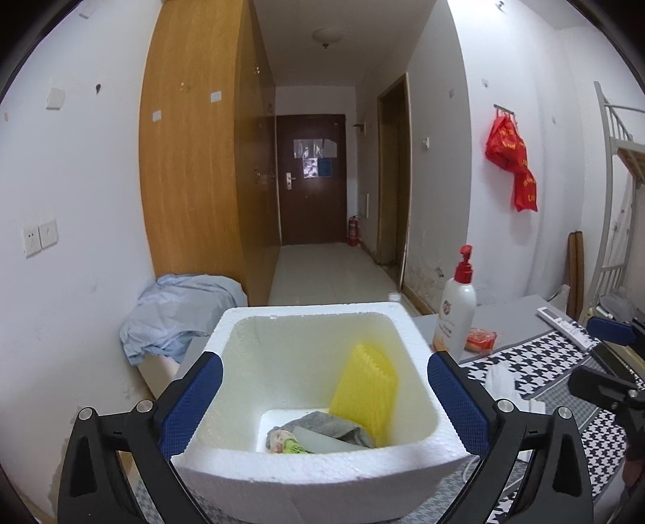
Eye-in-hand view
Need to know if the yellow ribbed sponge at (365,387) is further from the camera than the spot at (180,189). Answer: nope
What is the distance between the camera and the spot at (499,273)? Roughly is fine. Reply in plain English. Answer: The distance from the camera to the spot at (499,273) is 54 inches.
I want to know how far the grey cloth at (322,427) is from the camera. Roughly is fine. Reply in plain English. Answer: The grey cloth at (322,427) appears at a camera distance of 9 inches.
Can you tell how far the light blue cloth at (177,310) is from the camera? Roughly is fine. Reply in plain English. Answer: The camera sees the light blue cloth at (177,310) at a depth of 39 inches.
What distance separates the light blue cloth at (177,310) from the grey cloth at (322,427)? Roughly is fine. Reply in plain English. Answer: The distance from the light blue cloth at (177,310) to the grey cloth at (322,427) is 41 inches.
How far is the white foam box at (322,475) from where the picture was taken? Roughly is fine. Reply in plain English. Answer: The estimated depth of the white foam box at (322,475) from the camera is 4 inches.
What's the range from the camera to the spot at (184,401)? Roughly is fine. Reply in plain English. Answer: The distance from the camera to the spot at (184,401) is 3 inches.
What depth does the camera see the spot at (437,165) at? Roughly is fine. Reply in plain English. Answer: The spot at (437,165) lies at roughly 57 inches from the camera.
